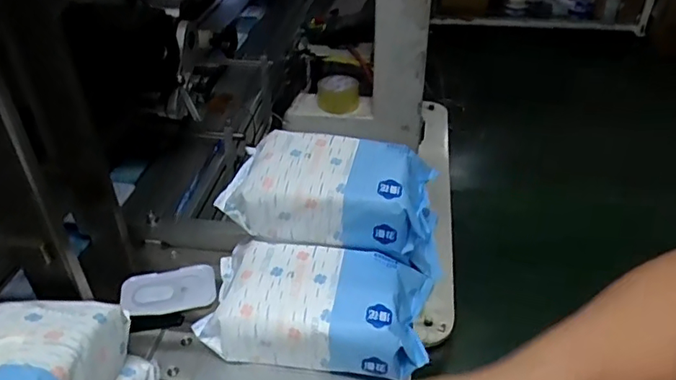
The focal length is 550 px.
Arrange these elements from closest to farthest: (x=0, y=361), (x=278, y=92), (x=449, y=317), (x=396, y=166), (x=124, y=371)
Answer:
(x=0, y=361) → (x=124, y=371) → (x=396, y=166) → (x=278, y=92) → (x=449, y=317)

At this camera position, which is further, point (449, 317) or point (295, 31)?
point (449, 317)

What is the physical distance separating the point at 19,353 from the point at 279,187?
22.1cm

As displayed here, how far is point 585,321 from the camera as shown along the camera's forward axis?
1.019ft

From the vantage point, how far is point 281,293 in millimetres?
441

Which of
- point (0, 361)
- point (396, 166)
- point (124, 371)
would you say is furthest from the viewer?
point (396, 166)

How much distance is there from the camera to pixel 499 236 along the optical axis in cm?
203.7

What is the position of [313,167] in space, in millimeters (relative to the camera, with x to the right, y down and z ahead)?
(-22, -20, 484)

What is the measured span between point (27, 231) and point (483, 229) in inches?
69.26

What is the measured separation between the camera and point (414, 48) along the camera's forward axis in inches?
39.24

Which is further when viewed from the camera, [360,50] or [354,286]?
[360,50]

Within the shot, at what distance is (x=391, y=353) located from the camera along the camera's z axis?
41.8cm

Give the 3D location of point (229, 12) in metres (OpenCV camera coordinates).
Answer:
(-0.281, -0.459, 1.427)

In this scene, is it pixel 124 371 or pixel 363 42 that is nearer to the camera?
pixel 124 371

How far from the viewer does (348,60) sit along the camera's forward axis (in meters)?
1.21

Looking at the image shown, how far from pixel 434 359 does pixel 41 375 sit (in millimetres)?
1422

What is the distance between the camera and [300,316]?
0.43 metres

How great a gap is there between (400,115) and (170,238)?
0.61 m

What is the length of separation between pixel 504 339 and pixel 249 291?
143.1 cm

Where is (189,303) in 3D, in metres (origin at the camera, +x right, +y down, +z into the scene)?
(-0.155, 0.118, 0.571)

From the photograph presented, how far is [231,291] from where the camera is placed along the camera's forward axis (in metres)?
0.45

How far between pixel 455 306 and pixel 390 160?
1273mm

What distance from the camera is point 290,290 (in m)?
0.44
